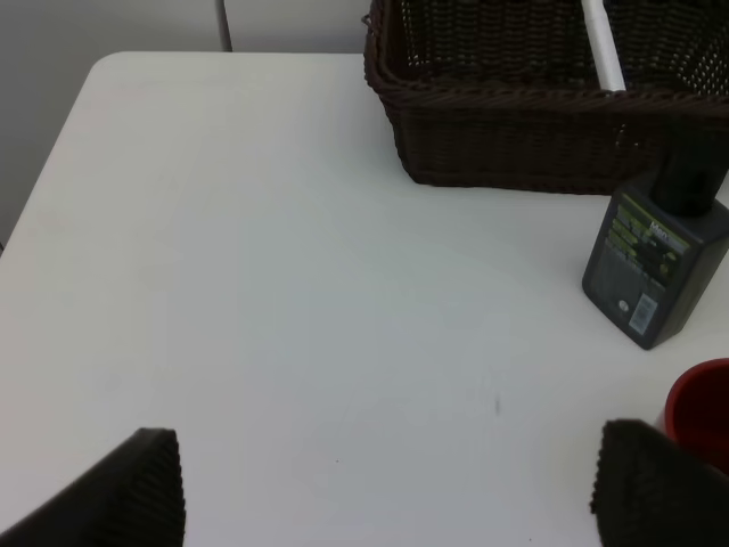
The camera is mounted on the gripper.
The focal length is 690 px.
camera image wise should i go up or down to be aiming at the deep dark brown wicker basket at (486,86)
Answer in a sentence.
For the jaws to point directly at the deep dark brown wicker basket, the camera frame direction is up.

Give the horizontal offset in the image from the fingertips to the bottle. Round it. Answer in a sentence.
Laterally, the bottle lies away from the gripper tips by 16 cm to the right.

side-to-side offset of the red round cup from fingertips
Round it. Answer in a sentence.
The left-right offset of the red round cup with respect to the end effector is 17 cm to the right.

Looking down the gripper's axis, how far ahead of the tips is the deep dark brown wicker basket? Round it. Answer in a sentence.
The along-axis distance from the fingertips to the deep dark brown wicker basket works out to 38 cm.

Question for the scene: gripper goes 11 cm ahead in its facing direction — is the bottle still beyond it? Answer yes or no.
yes

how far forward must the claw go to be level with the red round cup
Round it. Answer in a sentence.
The forward distance from the fingertips along the gripper's pointing direction to the red round cup is 21 cm.

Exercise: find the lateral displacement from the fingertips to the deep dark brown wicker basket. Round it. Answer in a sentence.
Taken left-right from the claw, the deep dark brown wicker basket is located 8 cm to the right.

